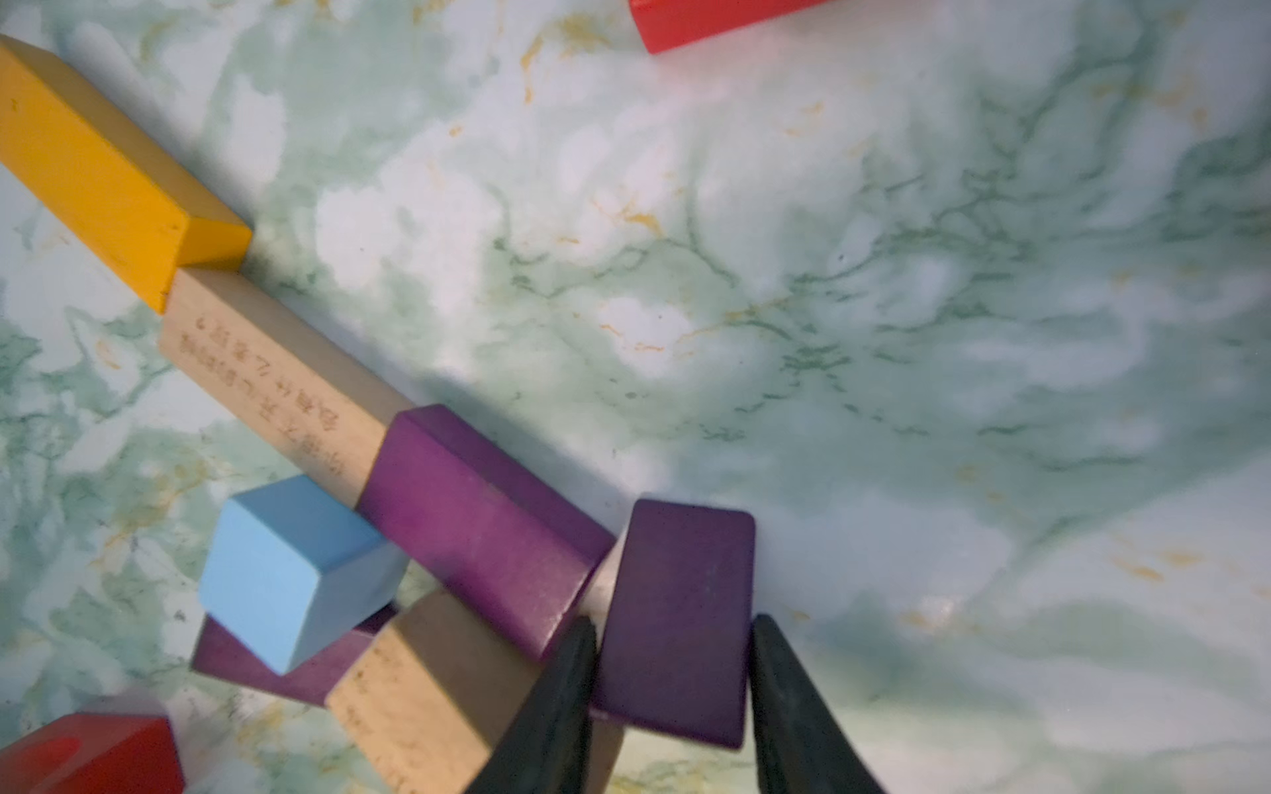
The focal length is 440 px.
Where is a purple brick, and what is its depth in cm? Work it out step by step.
Location: (677, 630)
Edges: (609, 612), (749, 631)
Span in pixels = √((749 - 609)² + (631 - 612)²) = 141 px
True span ≈ 2.8 cm
Distance = focal length · true span / span in pixels = 440 · 2.8 / 141 = 8.7 cm
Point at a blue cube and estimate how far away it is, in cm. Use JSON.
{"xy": [302, 569], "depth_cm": 9.9}
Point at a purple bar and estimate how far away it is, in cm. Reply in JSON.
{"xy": [222, 660], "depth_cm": 11.9}
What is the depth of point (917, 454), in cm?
9.6
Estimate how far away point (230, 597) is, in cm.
10.5
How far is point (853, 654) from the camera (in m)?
0.103
